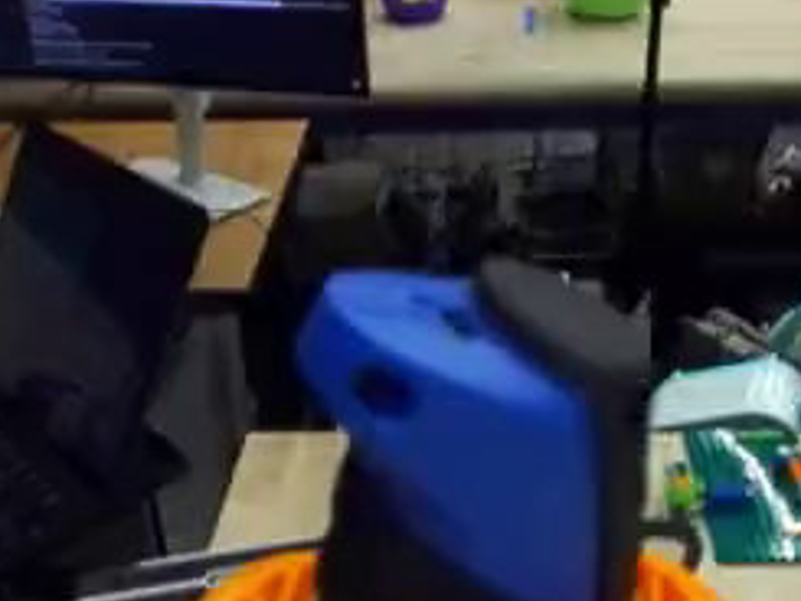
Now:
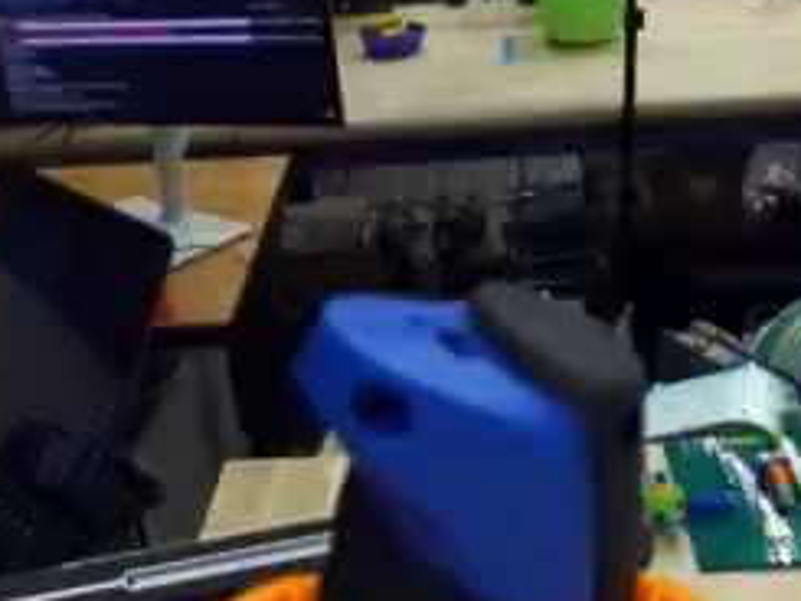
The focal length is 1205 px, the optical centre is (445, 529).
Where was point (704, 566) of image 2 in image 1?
[721, 560]
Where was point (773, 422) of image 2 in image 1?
[791, 417]
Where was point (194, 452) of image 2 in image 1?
[207, 421]
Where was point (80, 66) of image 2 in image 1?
[105, 24]
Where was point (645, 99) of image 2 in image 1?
[667, 78]
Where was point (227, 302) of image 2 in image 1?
[246, 269]
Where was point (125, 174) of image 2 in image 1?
[138, 131]
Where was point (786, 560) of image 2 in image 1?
out of view
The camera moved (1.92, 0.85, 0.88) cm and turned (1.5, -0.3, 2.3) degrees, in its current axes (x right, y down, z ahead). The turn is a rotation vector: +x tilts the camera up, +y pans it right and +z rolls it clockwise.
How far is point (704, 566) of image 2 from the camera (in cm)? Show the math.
Same point in image 1: (721, 560)
Lens distortion: small
Without the rotation = (721, 560) rotated by (-1.5, 0.3, -2.3) degrees = (730, 580)
Shift in x = 730 - 704 = 26 px
Pixels from centre = 730 - 445 = 285 px
Depth = (focal length * move right - pixels from centre * move ahead) / shift = (1205 * 1.92 - 285 * 0.88) / 26 = (2313.6 - 250.8) / 26 = 2062.8 / 26 = 79.3 cm
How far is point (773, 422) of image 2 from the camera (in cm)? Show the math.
Same point in image 1: (791, 417)
Lens distortion: small
Without the rotation = (791, 417) rotated by (-1.5, 0.3, -2.3) degrees = (793, 435)
Shift in x = 793 - 773 = 20 px
Pixels from centre = 793 - 445 = 348 px
Depth = (focal length * move right - pixels from centre * move ahead) / shift = (1205 * 1.92 - 348 * 0.88) / 20 = (2313.6 - 306.24) / 20 = 2007.36 / 20 = 100.4 cm
